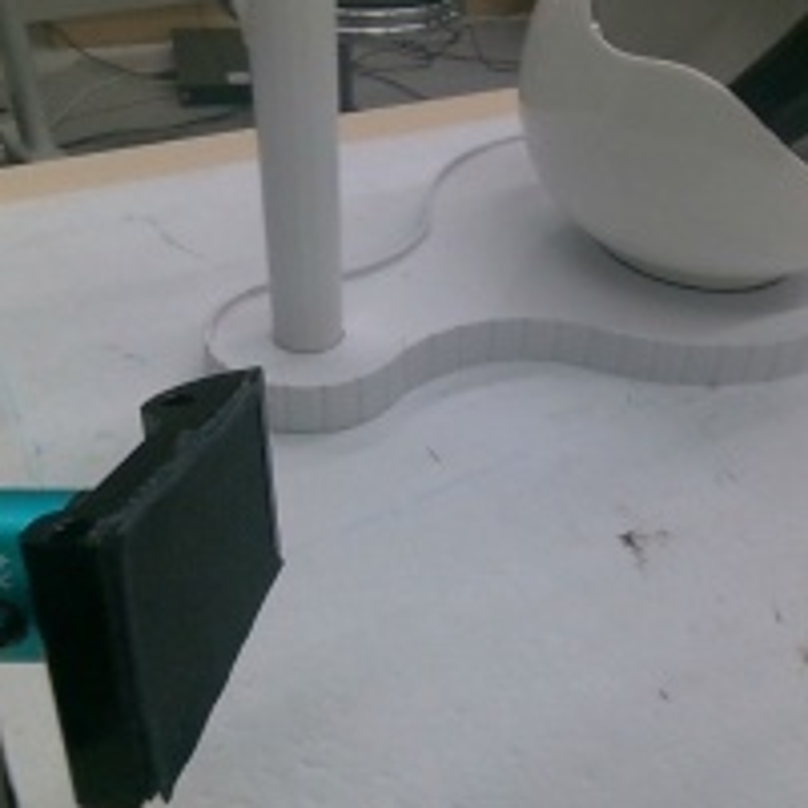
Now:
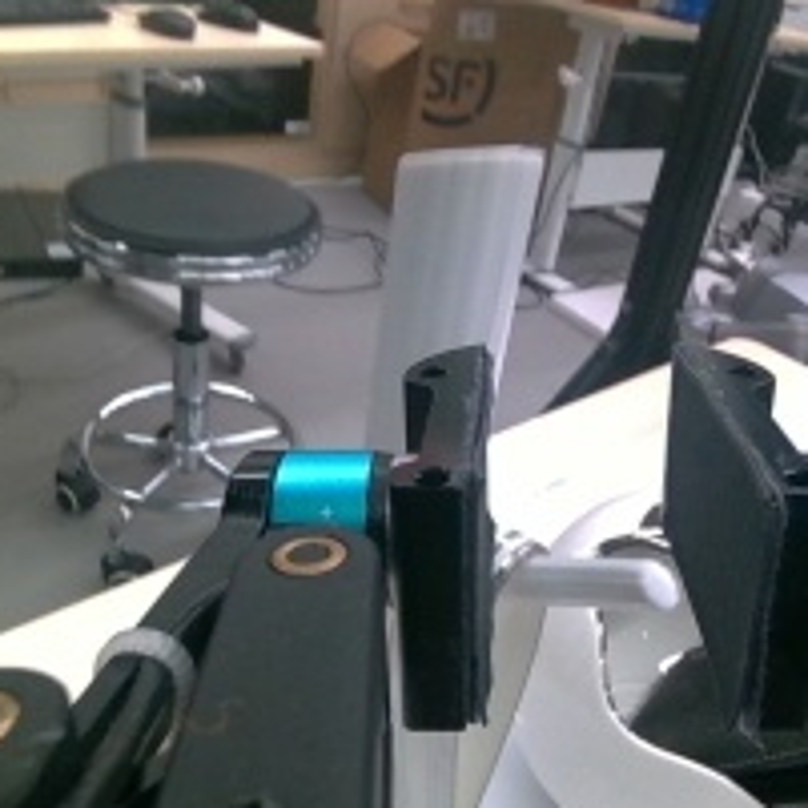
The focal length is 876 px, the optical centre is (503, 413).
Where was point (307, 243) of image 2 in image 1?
[449, 3]
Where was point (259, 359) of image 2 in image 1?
hidden
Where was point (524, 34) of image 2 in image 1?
out of view
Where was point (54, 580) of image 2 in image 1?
hidden
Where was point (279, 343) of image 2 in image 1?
hidden
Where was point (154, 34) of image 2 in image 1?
out of view
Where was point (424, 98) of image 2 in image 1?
out of view
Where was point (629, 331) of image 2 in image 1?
hidden
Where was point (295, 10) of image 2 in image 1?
out of view
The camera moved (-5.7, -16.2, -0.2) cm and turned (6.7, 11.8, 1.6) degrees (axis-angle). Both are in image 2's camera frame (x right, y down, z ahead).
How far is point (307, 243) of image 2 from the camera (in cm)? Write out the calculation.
Same point in image 1: (449, 3)
Lens distortion: small
With the camera's turn undone = (449, 3) rotated by (-6.7, -11.8, -1.6) degrees = (260, 114)
Disparity in y = 114 − 243 = -129 px
Pixels from centre = 114 − 413 = -299 px
Depth = (focal length × move down − pixels from centre × move ahead) ÷ disparity = (876 × (-16.2) − (-299) × (-0.2)) ÷ (-129) = (-14191.2 − 59.8) ÷ (-129) = -14251 ÷ (-129) = 110.5 cm
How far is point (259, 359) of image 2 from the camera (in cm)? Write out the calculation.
Same point in image 1: hidden, so can't triangulate
Depth by eye ≈ 178.0 cm
